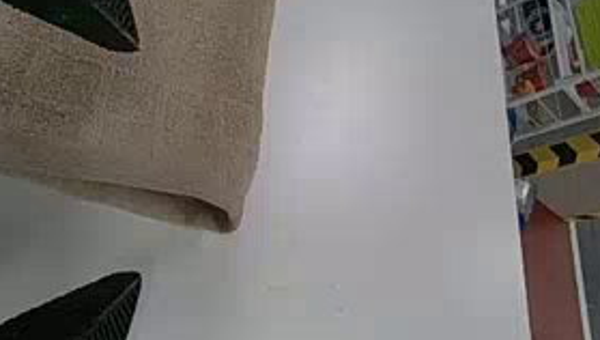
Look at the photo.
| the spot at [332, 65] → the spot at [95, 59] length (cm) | 18.2 |
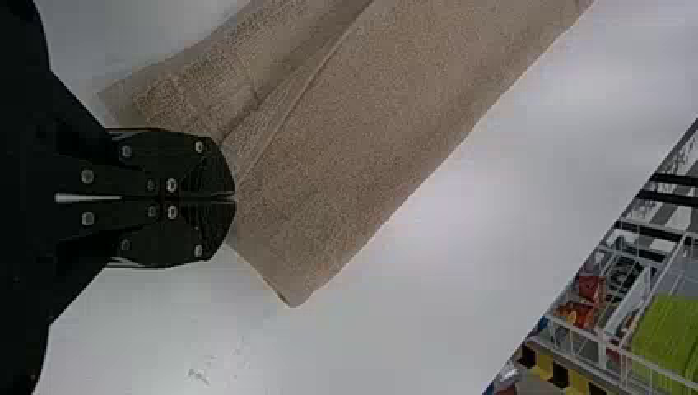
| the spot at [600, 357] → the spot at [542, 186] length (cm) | 197.4 |
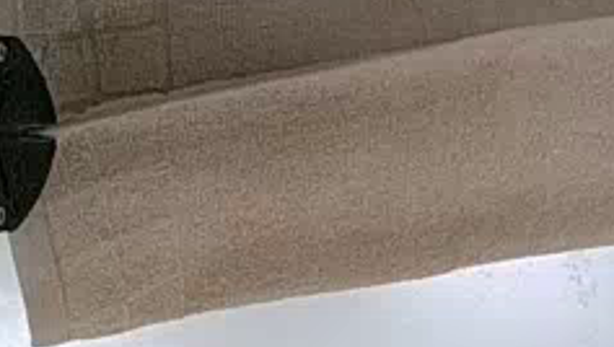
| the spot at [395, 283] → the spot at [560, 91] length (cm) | 13.6 |
